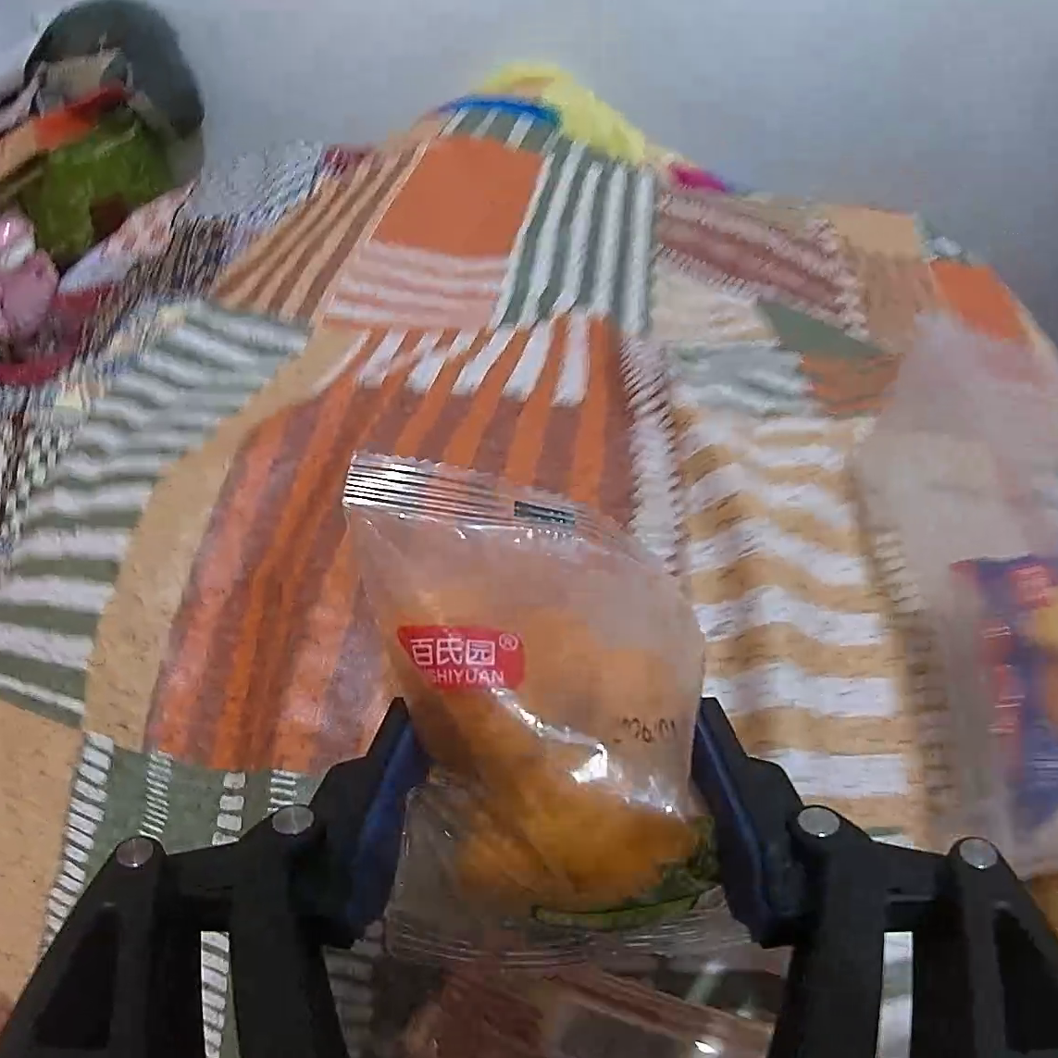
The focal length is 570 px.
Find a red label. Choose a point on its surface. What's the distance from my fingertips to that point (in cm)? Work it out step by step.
Where the fingertips would meet: pixel (559, 714), depth ≈ 13.1 cm
Red label: pixel (457, 659), depth ≈ 9.8 cm
Forward = object depth - fingertip depth = 9.8 - 13.1 = -3.3 cm
Right of the fingertips ≈ -1.8 cm
Down from the fingertips ≈ -1.8 cm
Distance = sqrt(forward^2 + right^2 + down^2) = sqrt((-3.3)^2 + (-1.8)^2 + (-1.8)^2) = 4.2 cm
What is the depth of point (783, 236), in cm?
43.3
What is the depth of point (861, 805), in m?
0.129
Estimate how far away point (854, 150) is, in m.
1.059
